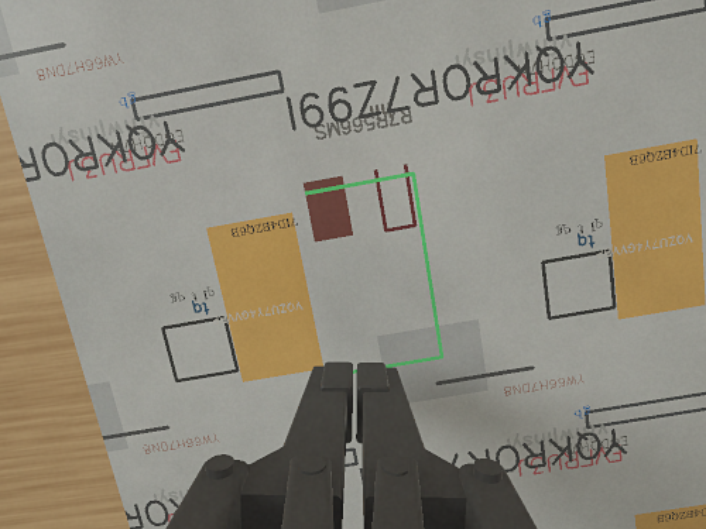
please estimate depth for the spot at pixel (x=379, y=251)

Maybe 137 mm.

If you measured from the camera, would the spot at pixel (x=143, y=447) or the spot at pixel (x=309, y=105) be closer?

The nearer one is the spot at pixel (x=309, y=105).

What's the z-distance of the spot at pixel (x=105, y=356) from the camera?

Around 145 mm.

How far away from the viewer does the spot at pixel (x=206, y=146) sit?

Its depth is about 133 mm.

